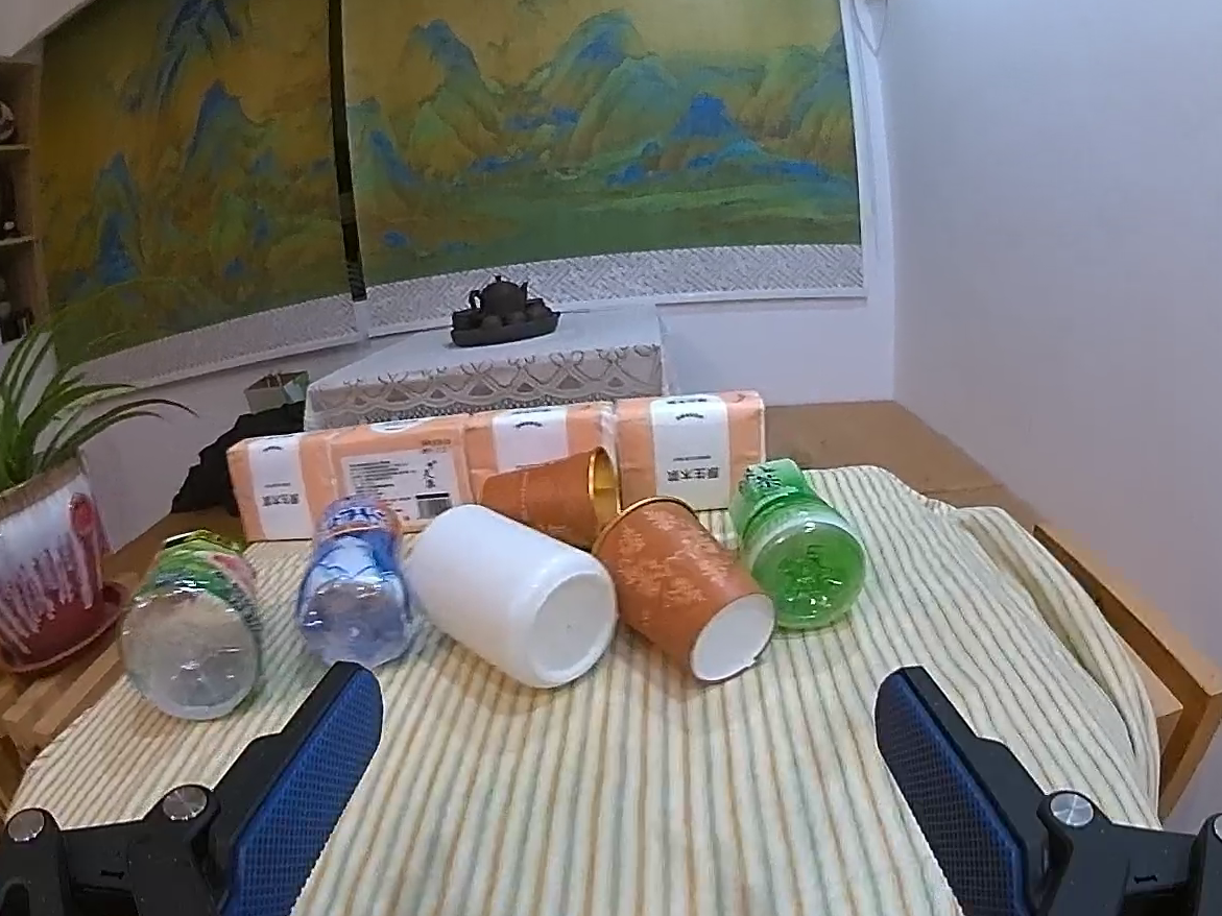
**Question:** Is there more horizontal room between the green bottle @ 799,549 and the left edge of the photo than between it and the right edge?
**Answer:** Yes

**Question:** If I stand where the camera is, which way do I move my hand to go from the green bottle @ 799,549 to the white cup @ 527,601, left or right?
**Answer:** Left

